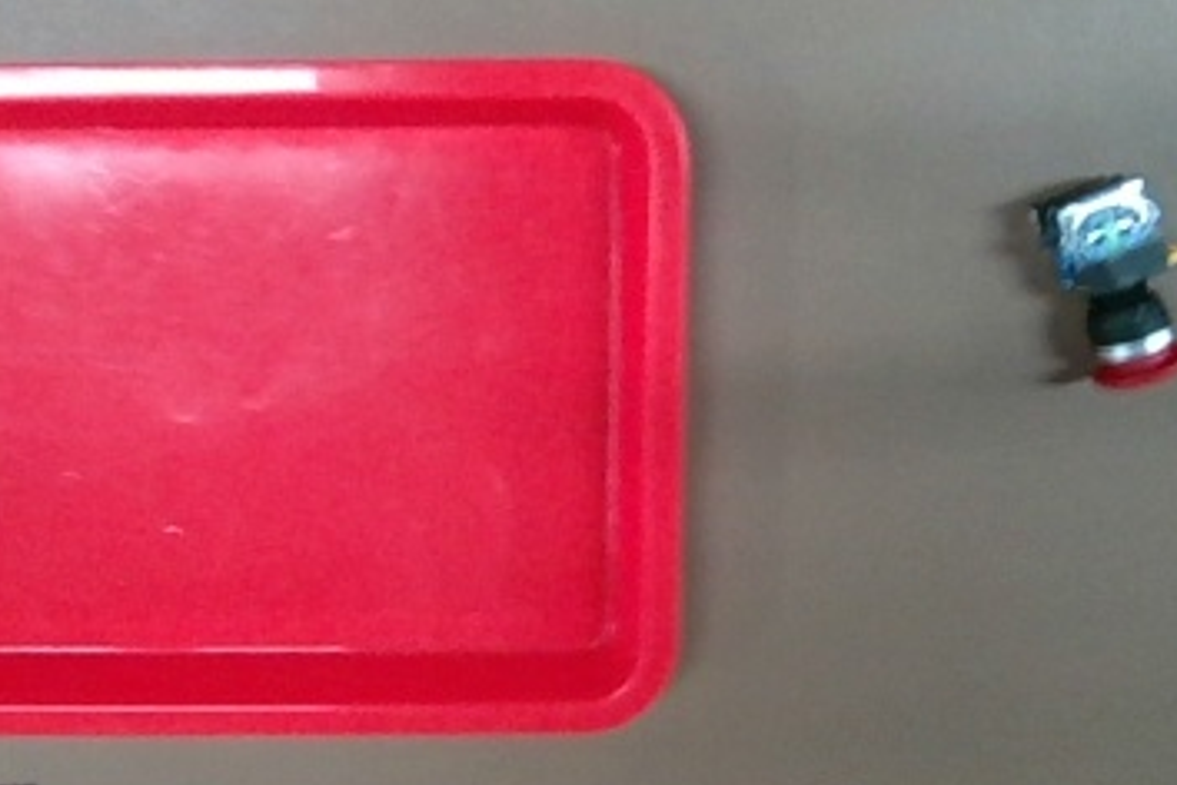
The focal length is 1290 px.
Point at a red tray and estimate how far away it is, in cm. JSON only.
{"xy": [254, 387], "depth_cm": 51.6}
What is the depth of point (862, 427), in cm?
52.4
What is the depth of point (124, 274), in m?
0.51
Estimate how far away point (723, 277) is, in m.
0.51
